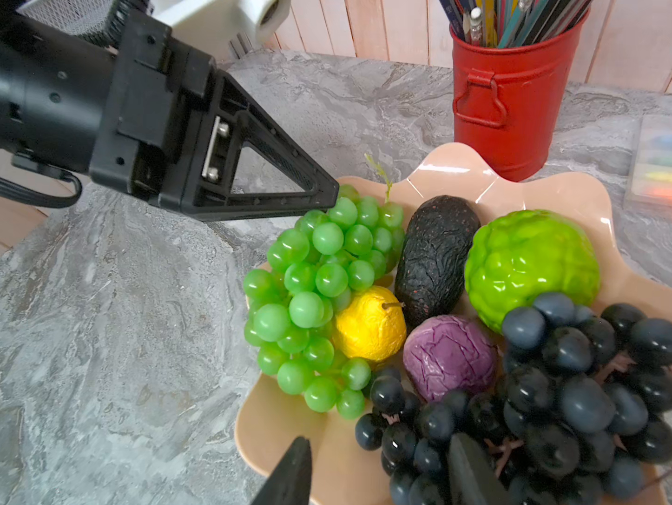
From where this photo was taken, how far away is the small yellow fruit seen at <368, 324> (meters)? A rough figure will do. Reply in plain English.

The range from the camera to the small yellow fruit seen at <368, 324> is 0.19 m.

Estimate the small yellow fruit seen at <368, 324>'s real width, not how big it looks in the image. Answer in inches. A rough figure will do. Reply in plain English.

The small yellow fruit seen at <368, 324> is roughly 2 in across.

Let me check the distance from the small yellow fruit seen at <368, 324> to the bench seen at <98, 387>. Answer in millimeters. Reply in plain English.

From the small yellow fruit seen at <368, 324> to the bench seen at <98, 387> it is 277 mm.

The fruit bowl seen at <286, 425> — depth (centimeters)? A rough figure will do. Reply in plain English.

Along the camera's viewing axis, the fruit bowl seen at <286, 425> is 18 cm out.

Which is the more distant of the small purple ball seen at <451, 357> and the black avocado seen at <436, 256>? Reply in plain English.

Between the small purple ball seen at <451, 357> and the black avocado seen at <436, 256>, the greater distance from the camera belongs to the black avocado.

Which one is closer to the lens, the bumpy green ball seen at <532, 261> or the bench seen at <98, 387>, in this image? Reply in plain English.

In the depth comparison of the bumpy green ball seen at <532, 261> and the bench seen at <98, 387>, the closer one is the bumpy green ball.

